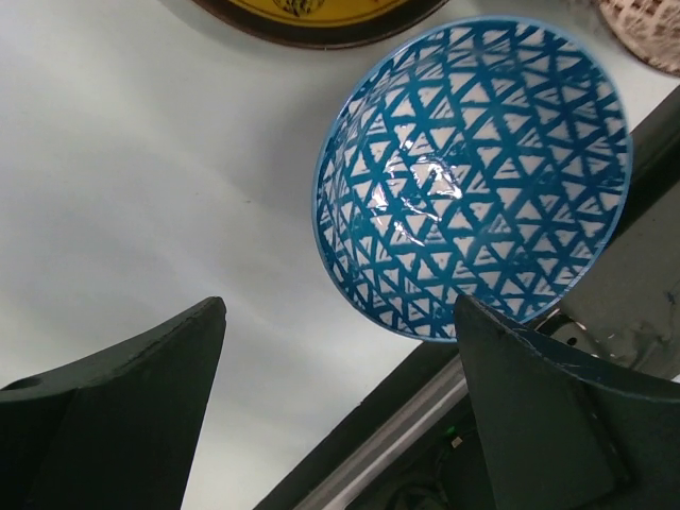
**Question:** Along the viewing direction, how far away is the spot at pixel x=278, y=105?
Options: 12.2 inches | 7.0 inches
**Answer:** 7.0 inches

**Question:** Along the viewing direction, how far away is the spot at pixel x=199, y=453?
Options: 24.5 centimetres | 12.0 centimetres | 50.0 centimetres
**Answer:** 24.5 centimetres

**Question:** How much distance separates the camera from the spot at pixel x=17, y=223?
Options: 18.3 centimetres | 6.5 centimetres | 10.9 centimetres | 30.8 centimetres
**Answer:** 18.3 centimetres

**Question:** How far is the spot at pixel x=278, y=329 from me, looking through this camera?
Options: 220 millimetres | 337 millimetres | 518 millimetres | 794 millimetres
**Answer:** 220 millimetres

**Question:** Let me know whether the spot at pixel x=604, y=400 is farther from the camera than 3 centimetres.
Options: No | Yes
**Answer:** Yes

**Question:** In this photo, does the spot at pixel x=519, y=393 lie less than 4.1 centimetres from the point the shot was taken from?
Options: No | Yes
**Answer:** No

